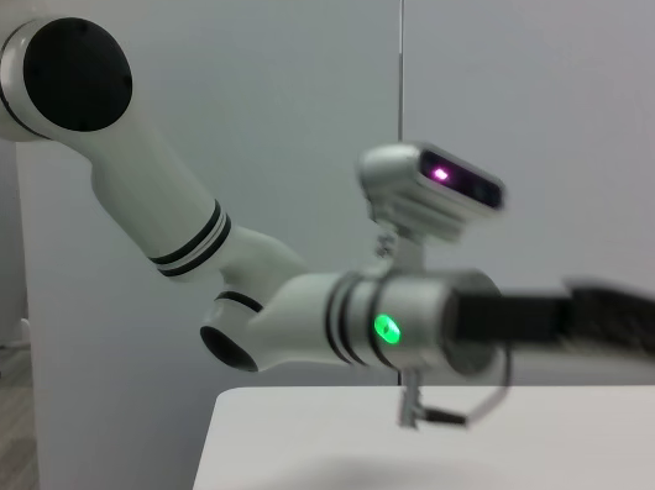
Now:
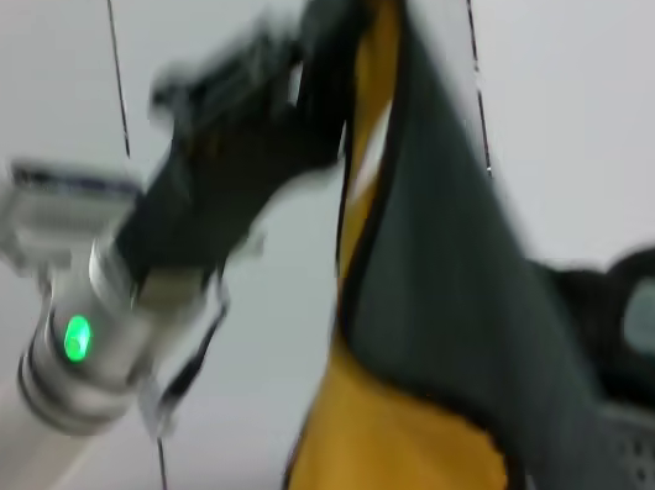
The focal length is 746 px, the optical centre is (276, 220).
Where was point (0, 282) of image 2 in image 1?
[269, 151]
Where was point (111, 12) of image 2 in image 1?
out of view
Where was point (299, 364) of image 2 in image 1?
[548, 265]
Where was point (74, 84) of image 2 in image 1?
out of view
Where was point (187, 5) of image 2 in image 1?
out of view
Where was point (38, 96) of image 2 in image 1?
out of view
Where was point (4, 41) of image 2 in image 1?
out of view
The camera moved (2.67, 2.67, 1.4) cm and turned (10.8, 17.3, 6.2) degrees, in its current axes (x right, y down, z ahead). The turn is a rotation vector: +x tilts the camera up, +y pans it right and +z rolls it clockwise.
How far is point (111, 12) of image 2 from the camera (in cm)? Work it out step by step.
Match in image 1: out of view, so can't triangulate
Depth ≈ 74.7 cm
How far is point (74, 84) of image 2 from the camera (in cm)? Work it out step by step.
Match in image 1: out of view, so can't triangulate
Depth ≈ 73.3 cm
